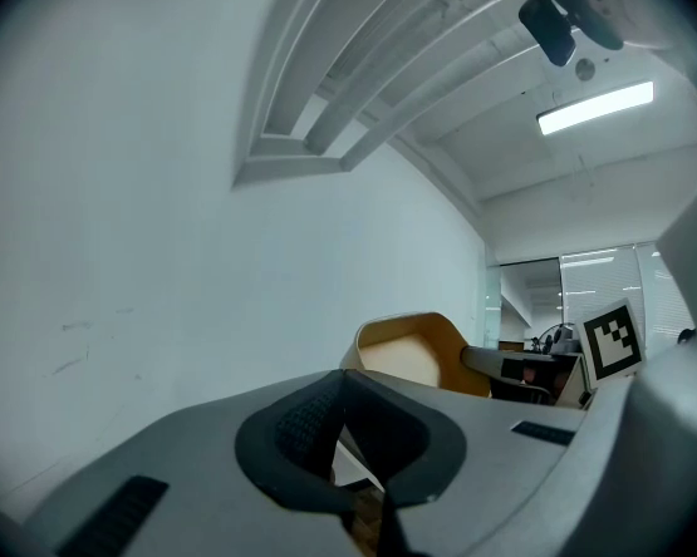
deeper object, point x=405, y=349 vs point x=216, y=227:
Point x=216, y=227
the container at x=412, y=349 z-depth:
22.5 cm
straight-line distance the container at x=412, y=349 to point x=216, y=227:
90.1 cm
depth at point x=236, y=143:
50.8 cm
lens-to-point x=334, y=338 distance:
100.4 cm
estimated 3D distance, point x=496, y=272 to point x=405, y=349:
332.3 cm
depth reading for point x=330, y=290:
102.1 cm
